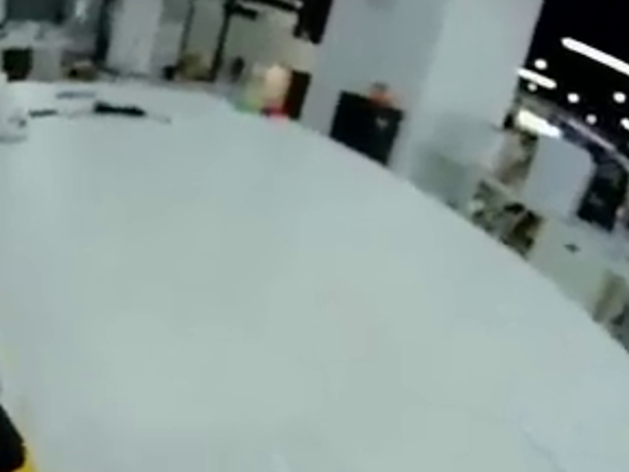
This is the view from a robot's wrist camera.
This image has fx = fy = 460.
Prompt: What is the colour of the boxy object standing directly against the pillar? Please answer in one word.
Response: Black

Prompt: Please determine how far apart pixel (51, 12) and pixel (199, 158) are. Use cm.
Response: That's roughly 450 cm.

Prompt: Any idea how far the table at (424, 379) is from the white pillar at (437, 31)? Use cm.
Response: Roughly 224 cm in a straight line.

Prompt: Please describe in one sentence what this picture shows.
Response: The picture shows a blurry, tilted view across a large white surface with a few items at its far edge, a pale pillar behind it, and a cluttered indoor space with bright ceiling lights in the background.

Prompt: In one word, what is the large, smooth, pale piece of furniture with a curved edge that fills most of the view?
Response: Table

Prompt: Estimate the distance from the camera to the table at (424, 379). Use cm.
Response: I'd say 43 cm.

